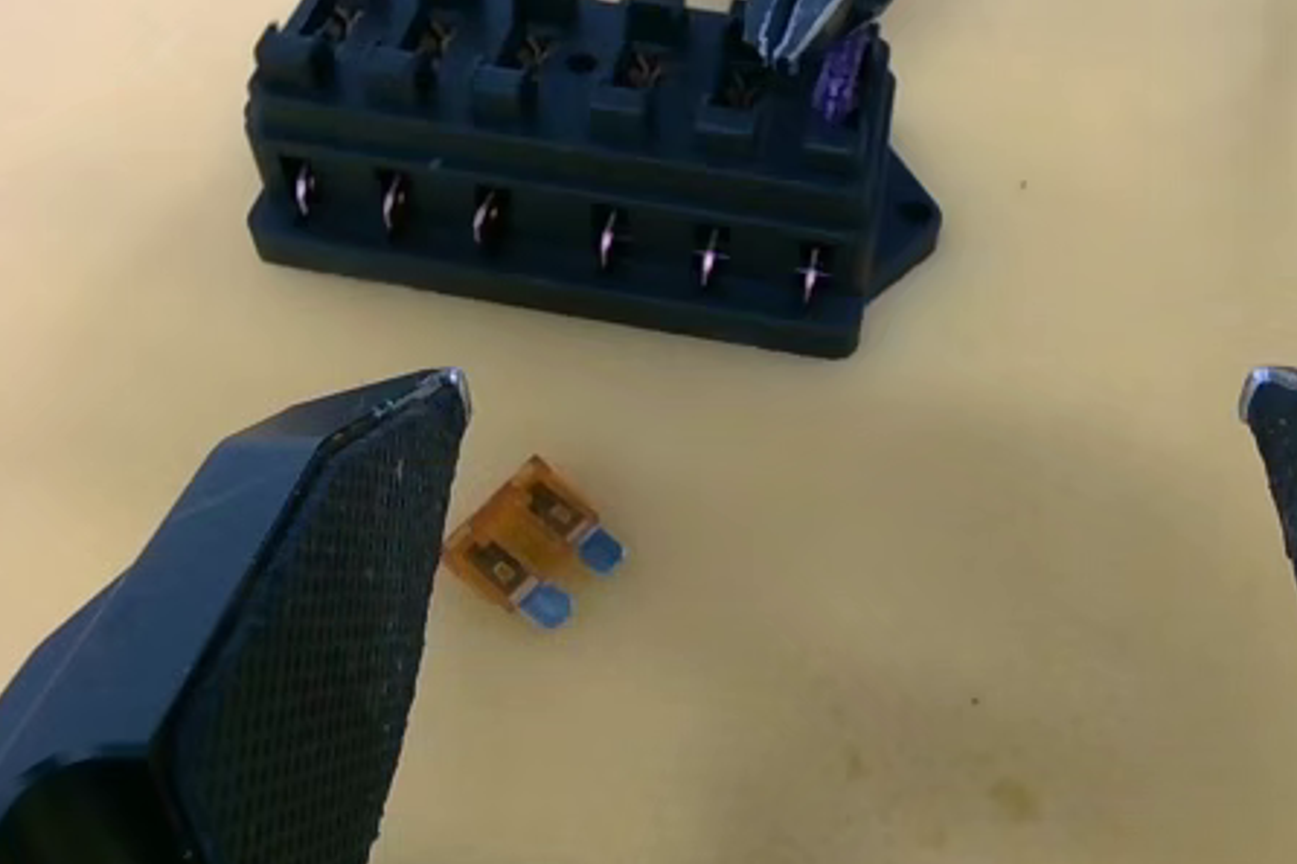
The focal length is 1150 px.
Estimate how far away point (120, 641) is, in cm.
6.0
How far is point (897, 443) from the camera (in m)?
0.162
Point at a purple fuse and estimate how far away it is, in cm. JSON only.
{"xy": [833, 100], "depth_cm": 16.2}
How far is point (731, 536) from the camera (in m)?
0.153
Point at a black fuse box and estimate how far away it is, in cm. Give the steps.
Location: (536, 144)
Endpoints: (250, 86), (935, 204)
Apparent size = sqrt((935 - 250)**2 + (204 - 86)**2) = 695 px
Real size ~ 10.6 cm
Distance = focal length * real size / apparent size = 1150 * 10.6 / 695 = 17.5 cm
